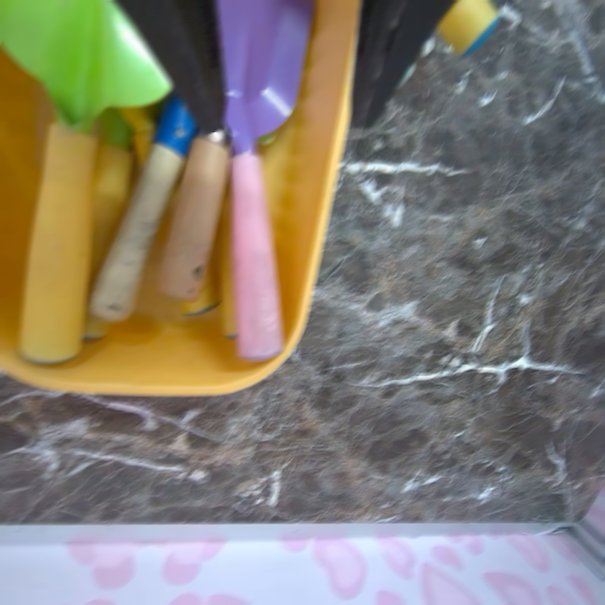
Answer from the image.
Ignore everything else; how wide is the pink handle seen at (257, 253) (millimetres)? My estimate is 22 mm.
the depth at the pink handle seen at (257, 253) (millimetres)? Around 179 mm.
